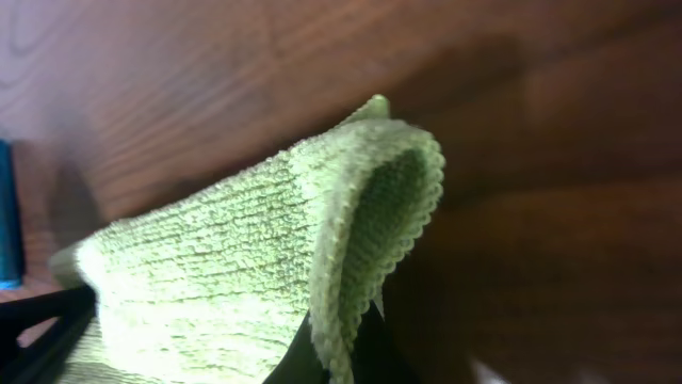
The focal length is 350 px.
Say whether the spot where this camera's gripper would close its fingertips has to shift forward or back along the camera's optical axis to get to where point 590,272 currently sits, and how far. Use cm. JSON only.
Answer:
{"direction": "back", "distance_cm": 1.9}

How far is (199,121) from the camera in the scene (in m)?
0.158

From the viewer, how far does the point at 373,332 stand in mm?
69

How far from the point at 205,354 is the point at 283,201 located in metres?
0.083

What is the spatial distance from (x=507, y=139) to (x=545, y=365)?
0.180ft

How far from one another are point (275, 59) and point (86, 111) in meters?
0.184

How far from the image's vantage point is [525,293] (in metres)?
0.083

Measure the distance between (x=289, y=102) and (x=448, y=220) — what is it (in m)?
0.070

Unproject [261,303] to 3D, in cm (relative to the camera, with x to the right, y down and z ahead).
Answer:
(-2.7, 4.0, 12.3)

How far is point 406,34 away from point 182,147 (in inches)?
4.75

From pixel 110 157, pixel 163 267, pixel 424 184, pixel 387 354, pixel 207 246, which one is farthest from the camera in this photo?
pixel 110 157

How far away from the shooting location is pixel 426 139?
8.5 centimetres

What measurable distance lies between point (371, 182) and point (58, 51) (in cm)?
30.1

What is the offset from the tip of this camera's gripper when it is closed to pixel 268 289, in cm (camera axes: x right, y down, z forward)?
(-2.4, 0.0, 2.6)

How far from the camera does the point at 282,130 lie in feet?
0.420

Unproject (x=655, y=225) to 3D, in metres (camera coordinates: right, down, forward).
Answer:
(0.064, 0.007, 0.069)

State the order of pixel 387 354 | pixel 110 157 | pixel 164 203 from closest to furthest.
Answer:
pixel 387 354 < pixel 164 203 < pixel 110 157

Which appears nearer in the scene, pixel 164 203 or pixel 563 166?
pixel 563 166

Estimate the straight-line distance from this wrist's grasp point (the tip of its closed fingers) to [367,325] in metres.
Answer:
0.024

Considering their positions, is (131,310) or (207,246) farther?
(131,310)

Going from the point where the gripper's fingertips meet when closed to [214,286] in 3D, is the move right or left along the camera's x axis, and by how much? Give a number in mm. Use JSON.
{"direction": "left", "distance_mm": 49}

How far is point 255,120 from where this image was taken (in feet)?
0.447

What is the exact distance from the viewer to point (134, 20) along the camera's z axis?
189 millimetres

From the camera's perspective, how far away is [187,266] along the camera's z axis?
0.149 m

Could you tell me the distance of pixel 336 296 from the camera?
3.15 inches

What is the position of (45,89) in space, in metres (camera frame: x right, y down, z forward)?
(-0.245, -0.085, 0.287)

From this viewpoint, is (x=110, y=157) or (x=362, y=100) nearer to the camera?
(x=362, y=100)
